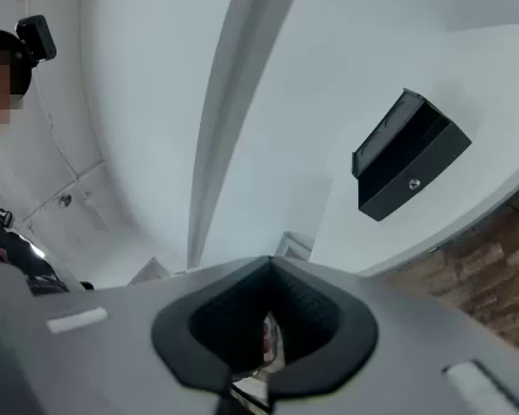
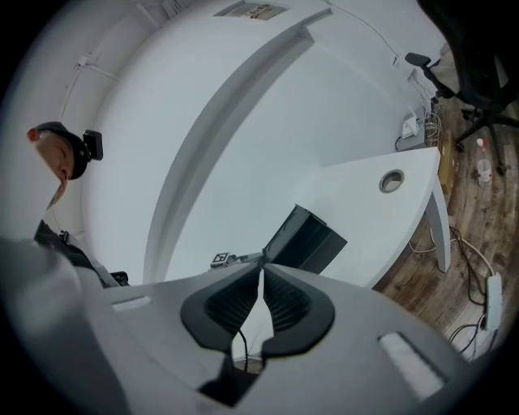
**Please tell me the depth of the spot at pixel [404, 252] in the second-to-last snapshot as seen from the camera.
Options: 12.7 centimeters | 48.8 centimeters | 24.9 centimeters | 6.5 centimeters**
24.9 centimeters

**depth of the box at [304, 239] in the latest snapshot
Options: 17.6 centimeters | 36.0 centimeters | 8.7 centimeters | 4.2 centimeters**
36.0 centimeters

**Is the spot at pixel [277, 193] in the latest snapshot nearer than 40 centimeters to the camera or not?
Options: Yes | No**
No

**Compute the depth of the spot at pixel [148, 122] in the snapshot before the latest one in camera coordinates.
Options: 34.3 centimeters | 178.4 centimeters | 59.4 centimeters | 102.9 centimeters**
102.9 centimeters

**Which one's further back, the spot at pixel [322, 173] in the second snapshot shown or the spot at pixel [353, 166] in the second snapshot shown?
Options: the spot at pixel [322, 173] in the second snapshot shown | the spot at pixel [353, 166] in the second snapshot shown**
the spot at pixel [322, 173] in the second snapshot shown

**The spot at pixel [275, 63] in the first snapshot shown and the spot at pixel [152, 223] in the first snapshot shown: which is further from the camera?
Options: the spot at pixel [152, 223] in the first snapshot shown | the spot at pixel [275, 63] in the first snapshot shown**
the spot at pixel [152, 223] in the first snapshot shown

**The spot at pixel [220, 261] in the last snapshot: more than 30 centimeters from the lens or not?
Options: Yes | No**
Yes

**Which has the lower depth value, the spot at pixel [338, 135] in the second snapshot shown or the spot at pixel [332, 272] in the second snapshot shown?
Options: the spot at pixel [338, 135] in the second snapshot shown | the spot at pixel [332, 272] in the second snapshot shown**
the spot at pixel [332, 272] in the second snapshot shown

